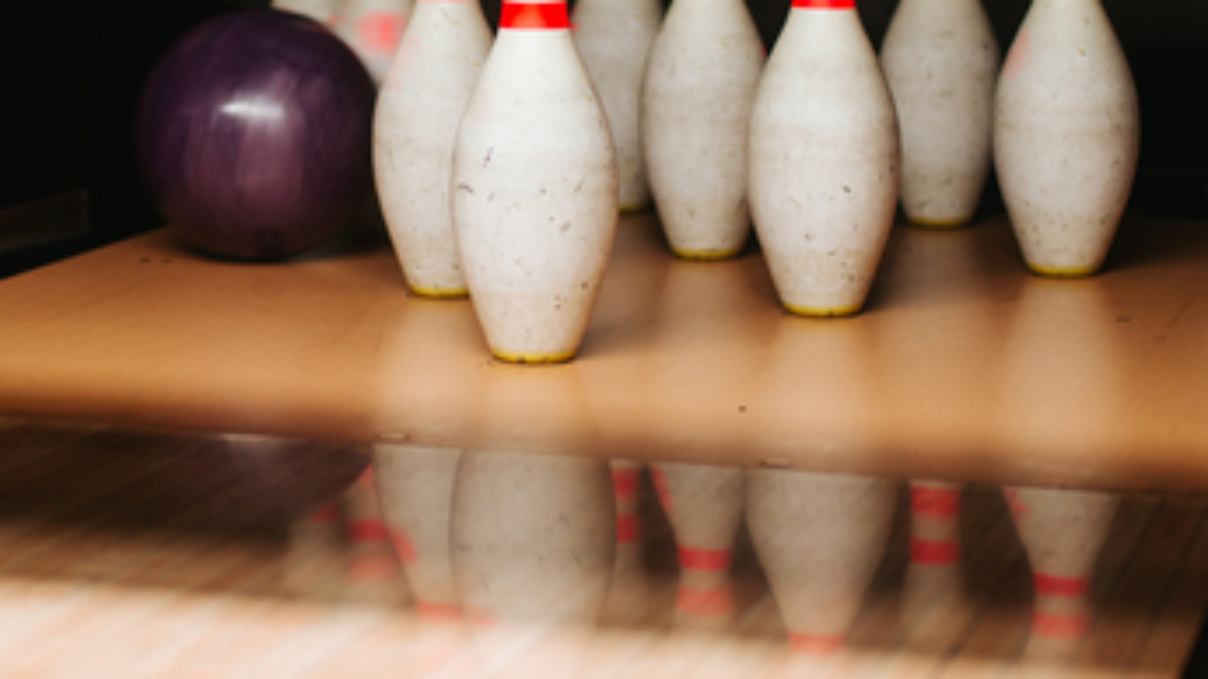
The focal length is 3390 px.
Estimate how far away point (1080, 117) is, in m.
2.843
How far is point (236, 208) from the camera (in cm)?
289.2
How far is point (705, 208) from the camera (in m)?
2.941
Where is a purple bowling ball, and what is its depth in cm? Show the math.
Position in the image: (257, 134)
Opposite edges: (253, 8), (264, 257)
Apparent size = sqrt((264 - 253)^2 + (257 - 8)^2) = 249 px
Actual size: about 21.3 cm
Distance from the camera = focal length * actual size / apparent size = 3390 * 21.3 / 249 = 290.0 cm
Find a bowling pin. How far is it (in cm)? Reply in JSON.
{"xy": [533, 124], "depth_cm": 251.1}
